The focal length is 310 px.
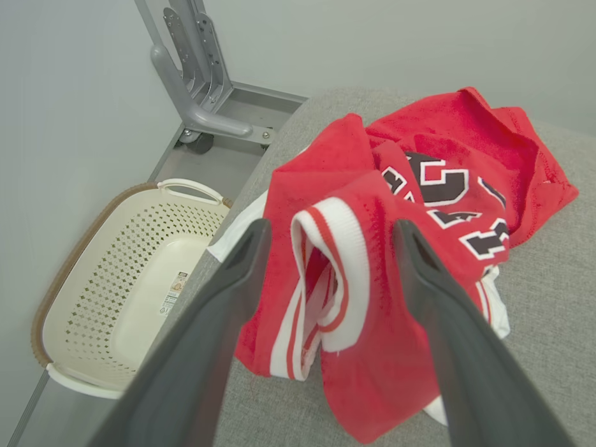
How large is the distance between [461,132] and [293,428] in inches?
9.94

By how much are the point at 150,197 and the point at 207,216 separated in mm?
99

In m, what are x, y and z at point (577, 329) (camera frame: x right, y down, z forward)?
(0.183, 0.070, 0.186)

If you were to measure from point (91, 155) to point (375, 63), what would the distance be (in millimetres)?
513

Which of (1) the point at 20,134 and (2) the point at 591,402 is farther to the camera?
(1) the point at 20,134

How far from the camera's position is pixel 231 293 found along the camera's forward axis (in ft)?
0.268

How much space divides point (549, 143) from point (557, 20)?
0.322 meters

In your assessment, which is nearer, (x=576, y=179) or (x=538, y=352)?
(x=538, y=352)

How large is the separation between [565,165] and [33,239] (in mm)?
610

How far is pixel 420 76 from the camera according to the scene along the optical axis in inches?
22.55

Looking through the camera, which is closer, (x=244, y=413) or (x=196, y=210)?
(x=244, y=413)

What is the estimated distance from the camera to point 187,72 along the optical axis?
0.690 metres

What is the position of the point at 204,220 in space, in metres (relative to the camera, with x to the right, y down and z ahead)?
(-0.171, -0.005, 0.587)

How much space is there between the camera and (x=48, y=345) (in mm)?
428

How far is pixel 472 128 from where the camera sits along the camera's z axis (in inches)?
9.97

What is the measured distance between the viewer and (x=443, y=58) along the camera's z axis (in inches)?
20.76

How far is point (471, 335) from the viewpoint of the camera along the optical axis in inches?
2.61

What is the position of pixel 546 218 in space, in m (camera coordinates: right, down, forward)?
(0.184, -0.004, 0.214)

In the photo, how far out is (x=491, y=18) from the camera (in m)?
0.448

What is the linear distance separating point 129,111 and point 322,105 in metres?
0.372

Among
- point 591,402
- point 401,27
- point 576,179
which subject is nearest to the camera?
point 591,402

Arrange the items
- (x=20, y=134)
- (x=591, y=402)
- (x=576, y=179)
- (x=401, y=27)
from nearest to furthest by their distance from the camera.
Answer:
(x=591, y=402) < (x=576, y=179) < (x=20, y=134) < (x=401, y=27)

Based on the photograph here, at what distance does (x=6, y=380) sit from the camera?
16.26 inches
